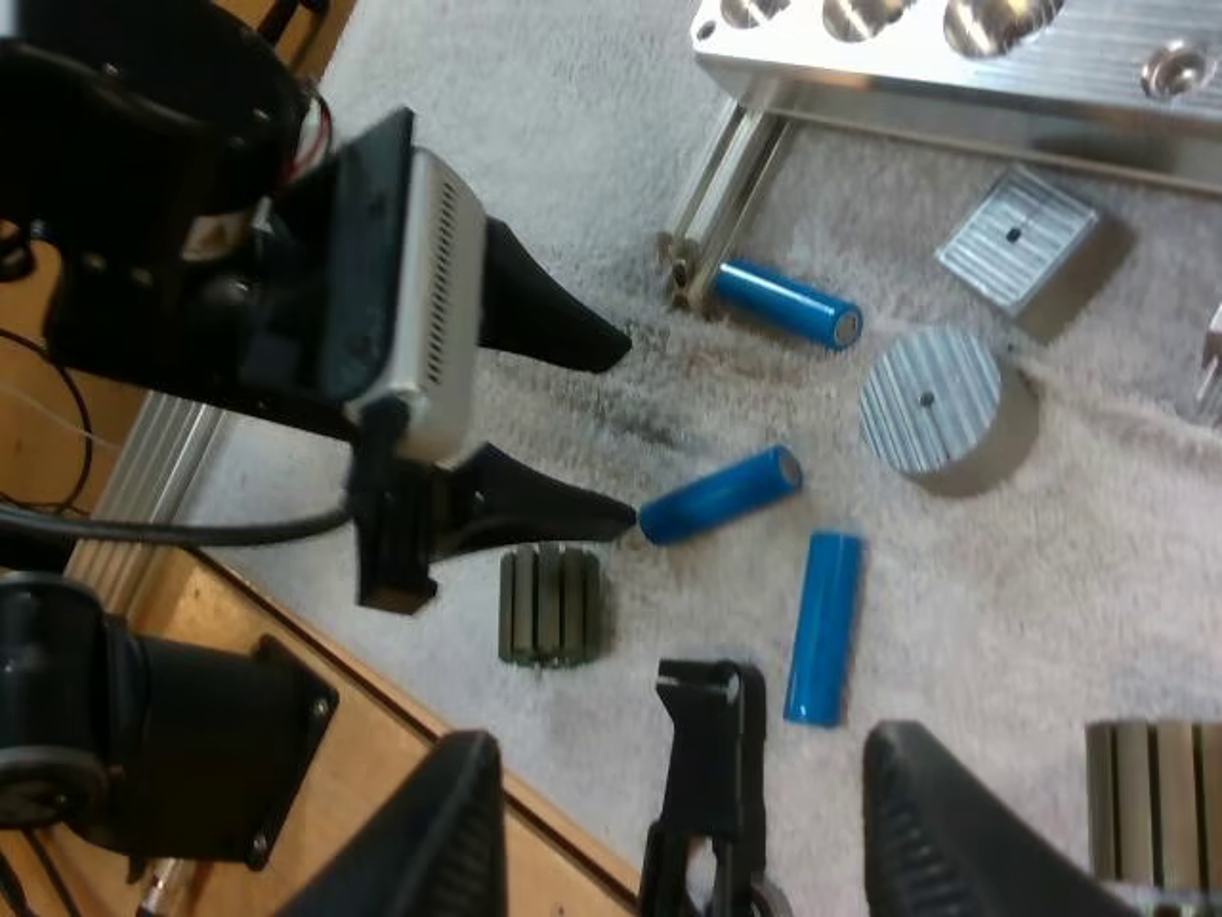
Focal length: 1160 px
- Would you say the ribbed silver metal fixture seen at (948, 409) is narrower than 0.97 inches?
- no
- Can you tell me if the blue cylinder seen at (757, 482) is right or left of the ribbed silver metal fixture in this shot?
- left
